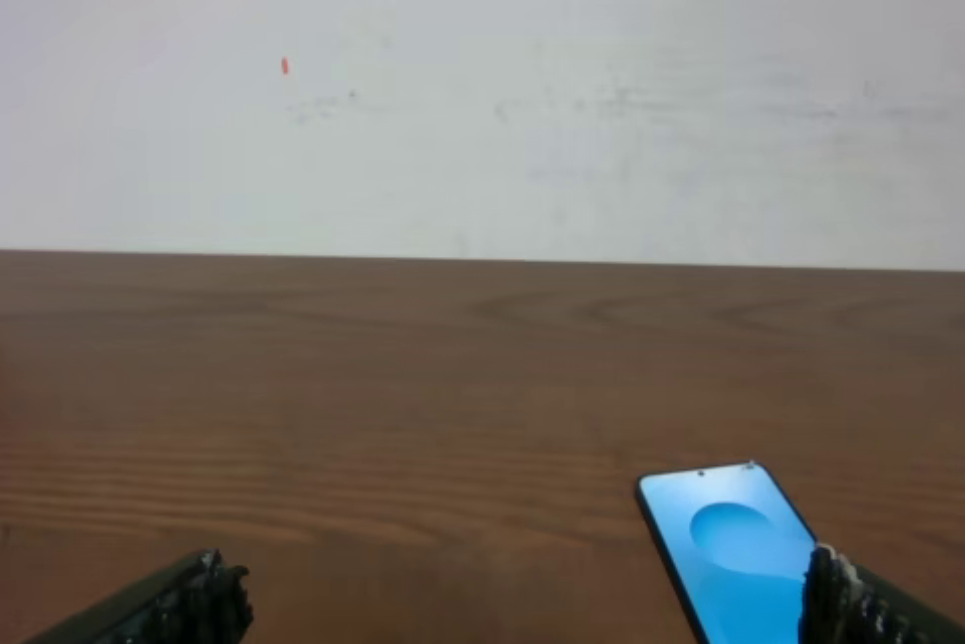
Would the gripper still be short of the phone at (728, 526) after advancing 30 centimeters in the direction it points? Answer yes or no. no
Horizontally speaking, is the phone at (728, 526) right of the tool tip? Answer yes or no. yes
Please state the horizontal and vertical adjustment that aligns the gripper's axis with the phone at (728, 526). 9.8 centimeters right, then 14.1 centimeters down
